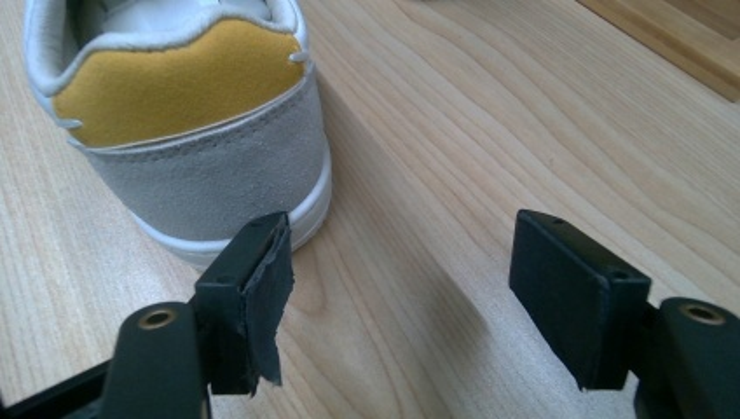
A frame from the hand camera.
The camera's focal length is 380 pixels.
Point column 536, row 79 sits 0.167 meters from the camera.
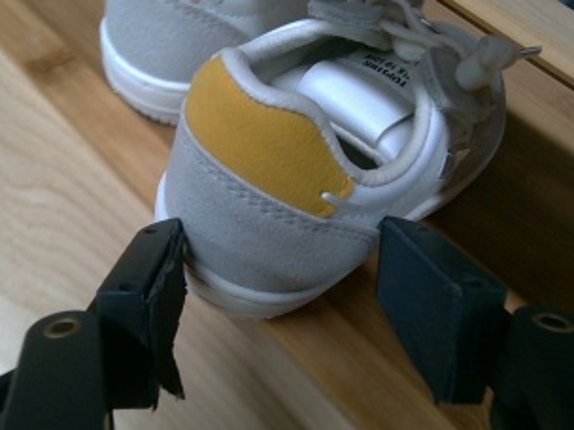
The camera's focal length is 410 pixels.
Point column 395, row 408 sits 0.132 meters from the camera.
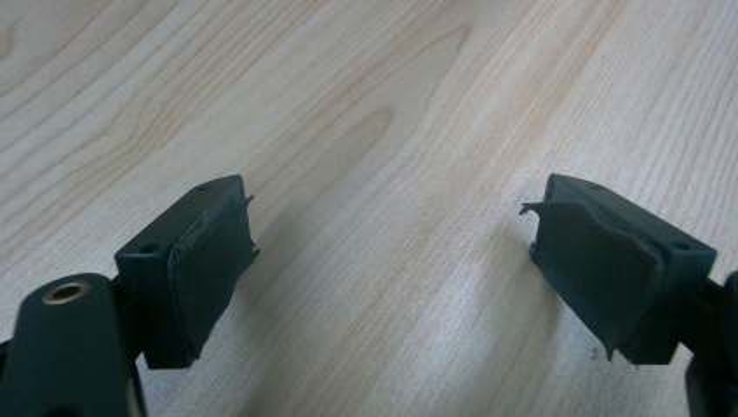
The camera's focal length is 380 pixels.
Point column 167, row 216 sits 0.075 meters from the camera.
